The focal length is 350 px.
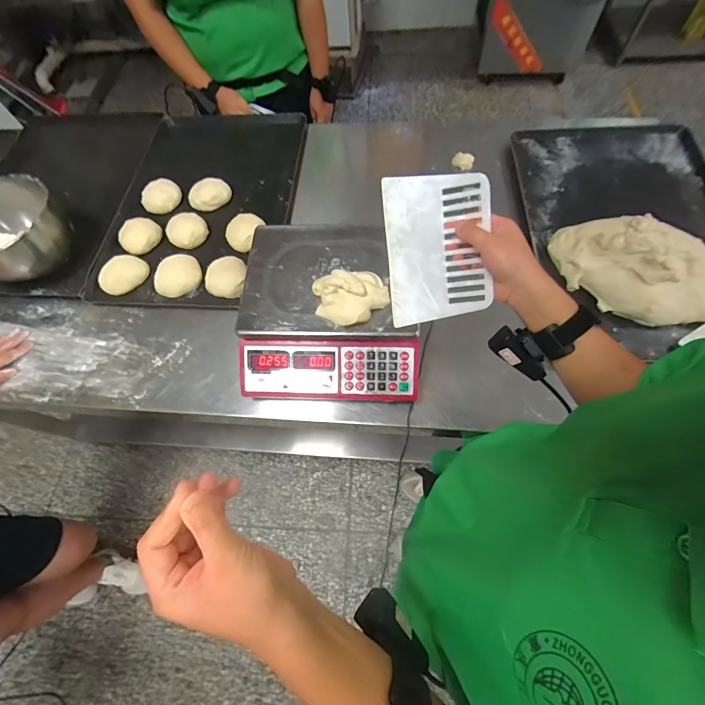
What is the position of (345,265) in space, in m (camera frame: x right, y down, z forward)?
(-0.011, -0.148, 0.601)

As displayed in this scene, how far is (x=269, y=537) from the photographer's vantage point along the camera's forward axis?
1239 millimetres

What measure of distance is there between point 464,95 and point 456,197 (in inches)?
88.44

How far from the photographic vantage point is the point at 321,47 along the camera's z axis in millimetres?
999

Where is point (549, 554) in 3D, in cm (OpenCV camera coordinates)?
(12.8, 13.1, 22.8)

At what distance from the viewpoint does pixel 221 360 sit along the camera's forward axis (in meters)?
0.668

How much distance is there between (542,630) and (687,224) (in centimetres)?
96.8

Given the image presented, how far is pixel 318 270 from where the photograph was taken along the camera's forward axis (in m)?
0.600

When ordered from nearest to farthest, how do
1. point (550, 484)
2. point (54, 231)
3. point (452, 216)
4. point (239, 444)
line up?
1. point (550, 484)
2. point (452, 216)
3. point (54, 231)
4. point (239, 444)

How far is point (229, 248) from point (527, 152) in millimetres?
740

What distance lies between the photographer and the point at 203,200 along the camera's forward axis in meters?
0.789

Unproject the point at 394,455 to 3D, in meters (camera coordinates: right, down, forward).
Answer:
(0.137, 0.337, 1.150)

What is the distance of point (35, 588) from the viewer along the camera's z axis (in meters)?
0.870

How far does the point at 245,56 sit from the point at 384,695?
1.294 metres

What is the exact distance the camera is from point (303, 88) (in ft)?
3.373

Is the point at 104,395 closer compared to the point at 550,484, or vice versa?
the point at 550,484

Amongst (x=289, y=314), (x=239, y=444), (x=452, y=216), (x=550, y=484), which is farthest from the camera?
(x=239, y=444)

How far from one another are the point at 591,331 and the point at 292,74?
1.096m

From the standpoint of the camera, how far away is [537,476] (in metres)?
0.308

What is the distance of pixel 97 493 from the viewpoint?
1.342m

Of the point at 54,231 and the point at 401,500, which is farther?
the point at 401,500

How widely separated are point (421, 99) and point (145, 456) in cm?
239.0

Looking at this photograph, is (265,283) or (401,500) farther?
(401,500)
